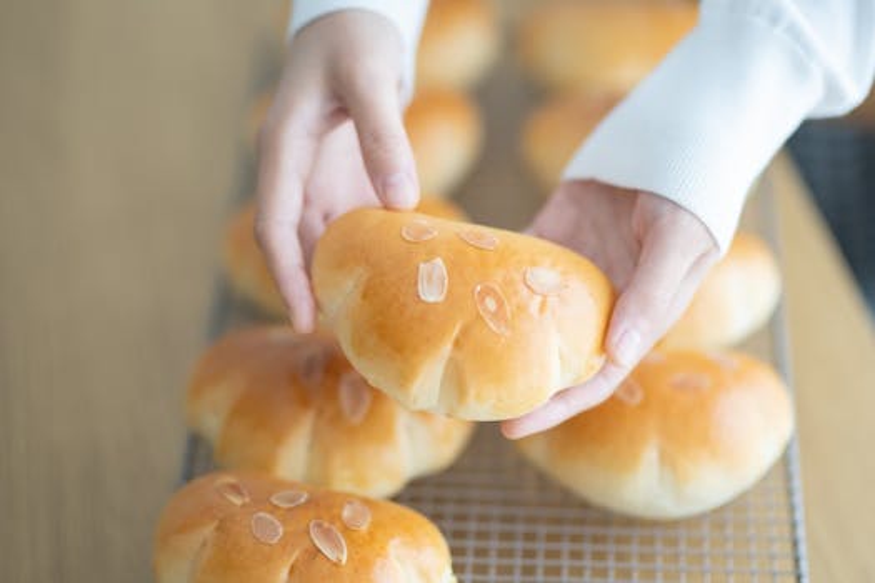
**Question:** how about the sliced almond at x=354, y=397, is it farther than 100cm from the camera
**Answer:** no

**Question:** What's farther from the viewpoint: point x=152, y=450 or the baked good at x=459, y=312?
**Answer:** point x=152, y=450

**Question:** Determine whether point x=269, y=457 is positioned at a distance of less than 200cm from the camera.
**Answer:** yes

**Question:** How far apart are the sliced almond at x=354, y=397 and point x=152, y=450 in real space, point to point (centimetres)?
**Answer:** 12.7cm

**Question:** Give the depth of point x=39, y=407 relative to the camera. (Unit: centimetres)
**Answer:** 82.0cm

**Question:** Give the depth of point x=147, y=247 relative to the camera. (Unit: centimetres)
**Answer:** 91.1cm

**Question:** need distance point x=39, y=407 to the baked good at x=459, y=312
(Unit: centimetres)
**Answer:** 27.6cm

